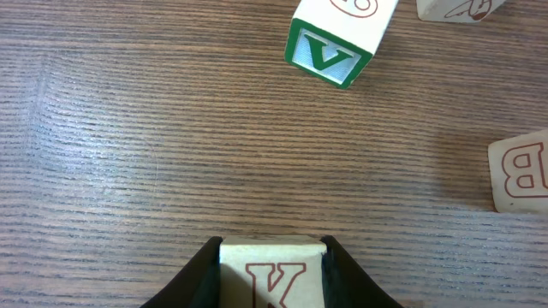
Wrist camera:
right of the claw: the cube at (518, 154)? Answer: Yes
Up or down in the image to point at the cube at (518, 154)? Answer: Camera frame says up.
Report fingertip-to-red marking at (271, 285) range. Answer: It measures 2 centimetres.
